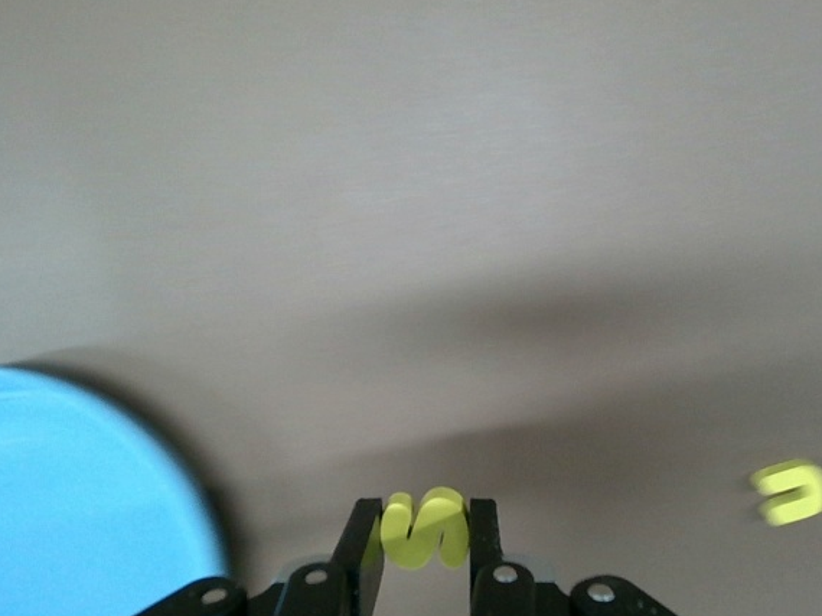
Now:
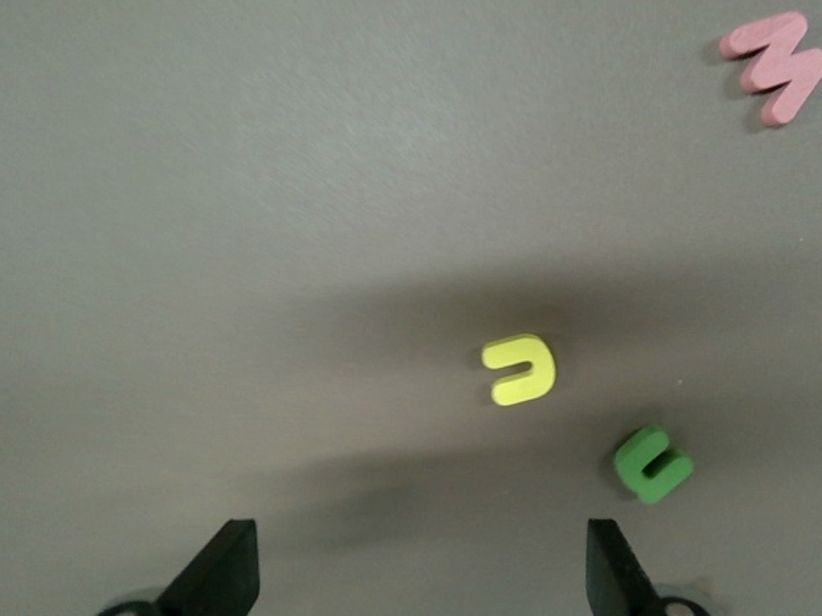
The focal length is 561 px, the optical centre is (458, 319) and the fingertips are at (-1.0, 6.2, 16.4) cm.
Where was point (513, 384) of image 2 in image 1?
[785, 506]
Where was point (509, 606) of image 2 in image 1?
out of view
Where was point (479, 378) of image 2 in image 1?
[752, 500]
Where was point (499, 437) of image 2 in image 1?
[771, 549]
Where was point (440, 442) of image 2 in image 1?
[716, 555]
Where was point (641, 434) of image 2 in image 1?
out of view
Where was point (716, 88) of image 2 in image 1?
out of view
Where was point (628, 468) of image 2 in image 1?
out of view
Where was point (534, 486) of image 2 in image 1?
[802, 591]
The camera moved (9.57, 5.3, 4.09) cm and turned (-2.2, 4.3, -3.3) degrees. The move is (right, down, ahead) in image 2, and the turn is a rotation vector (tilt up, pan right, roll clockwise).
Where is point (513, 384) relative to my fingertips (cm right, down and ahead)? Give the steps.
In image 1: (785, 506)
Lens distortion: small
Without the rotation = (785, 506) rotated by (2.2, -4.3, 3.3) degrees = (717, 492)
Shift in x = 717 - 513 = 204 px
Pixels from centre = 717 - 458 = 259 px
Depth = (focal length · move right - pixels from centre · move ahead) / shift = (561 · 9.57 - 259 · 4.09) / 204 = (5368.77 - 1059.31) / 204 = 4309.46 / 204 = 21.1 cm
Right of the camera = (x - centre x) · depth / focal length = (513 - 458) · 21.1 / 561 = 2.1 cm
Down from the camera = (y - centre y) · depth / focal length = (384 - 319) · 21.1 / 561 = 2.4 cm
From the fingertips = (right, down, depth) - fingertips = (2.1, 2.4, 21.1) - (-1.0, 6.2, 16.4) = (3.1, -3.8, 4.7) cm
Would the fingertips close on that exact spot? no
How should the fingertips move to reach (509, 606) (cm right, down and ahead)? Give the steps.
In image 1: out of view, so can't triangulate
Depth by eye ≈ 22.8 cm
Right of the camera = (x - centre x) · depth / focal length = (509 - 458) · 22.8 / 561 = 2.1 cm
Down from the camera = (y - centre y) · depth / focal length = (606 - 319) · 22.8 / 561 = 11.7 cm
From the fingertips = (right, down, depth) - fingertips = (2.1, 11.7, 22.8) - (-1.0, 6.2, 16.4) = (3.1, 5.5, 6.4) cm
Would the fingertips close on that exact spot? no
